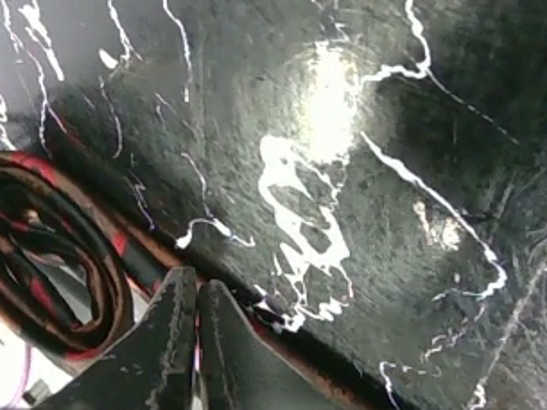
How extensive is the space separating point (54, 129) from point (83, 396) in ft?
0.576

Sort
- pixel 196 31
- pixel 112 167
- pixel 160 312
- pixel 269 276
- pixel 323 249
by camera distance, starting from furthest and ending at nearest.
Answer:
pixel 112 167 → pixel 269 276 → pixel 323 249 → pixel 196 31 → pixel 160 312

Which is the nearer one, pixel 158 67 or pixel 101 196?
pixel 158 67

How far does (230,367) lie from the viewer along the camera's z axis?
3.57 inches

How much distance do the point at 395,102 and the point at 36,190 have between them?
17.3 cm

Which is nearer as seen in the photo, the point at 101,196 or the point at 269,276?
the point at 269,276

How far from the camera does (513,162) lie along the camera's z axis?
0.113 m

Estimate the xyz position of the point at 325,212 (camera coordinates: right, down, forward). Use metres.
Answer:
(0.011, 0.002, 0.159)

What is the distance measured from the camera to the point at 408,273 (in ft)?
0.507

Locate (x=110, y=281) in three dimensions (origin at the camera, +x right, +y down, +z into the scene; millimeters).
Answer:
(-58, 27, 247)

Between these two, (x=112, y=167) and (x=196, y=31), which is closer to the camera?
(x=196, y=31)

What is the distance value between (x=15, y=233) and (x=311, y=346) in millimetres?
122

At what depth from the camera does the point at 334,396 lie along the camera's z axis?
0.274 feet

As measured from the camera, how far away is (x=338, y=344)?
0.675 ft

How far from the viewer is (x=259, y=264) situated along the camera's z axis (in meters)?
0.203

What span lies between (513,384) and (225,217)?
0.084m

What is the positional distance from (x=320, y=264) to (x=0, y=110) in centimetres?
15.7

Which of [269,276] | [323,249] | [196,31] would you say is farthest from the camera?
[269,276]

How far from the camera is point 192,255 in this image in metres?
0.234

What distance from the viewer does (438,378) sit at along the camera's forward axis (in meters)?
0.179

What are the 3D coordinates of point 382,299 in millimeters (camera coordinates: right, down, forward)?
(25, 22, 170)

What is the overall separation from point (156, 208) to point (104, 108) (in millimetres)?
41

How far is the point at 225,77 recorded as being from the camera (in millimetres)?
148
